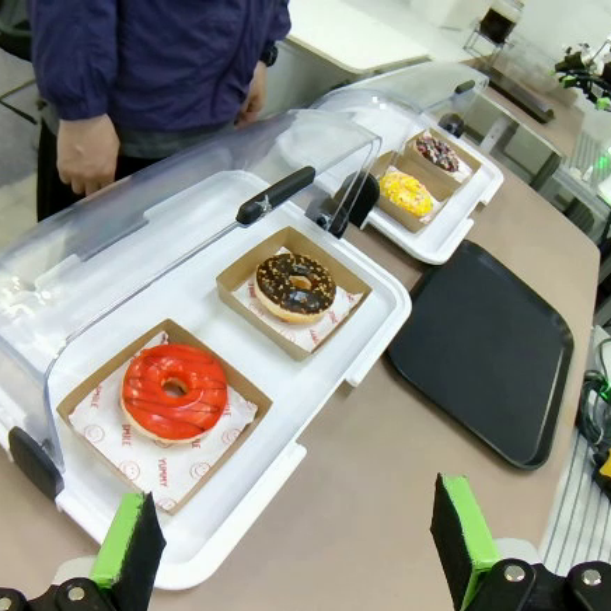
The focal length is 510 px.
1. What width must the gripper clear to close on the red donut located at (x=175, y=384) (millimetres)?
approx. 91 mm
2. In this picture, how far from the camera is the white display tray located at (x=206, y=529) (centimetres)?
approx. 40.1 cm
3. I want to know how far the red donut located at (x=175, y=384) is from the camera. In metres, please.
approx. 0.442 m
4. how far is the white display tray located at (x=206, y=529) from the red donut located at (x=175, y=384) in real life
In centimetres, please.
approx. 12.8 cm
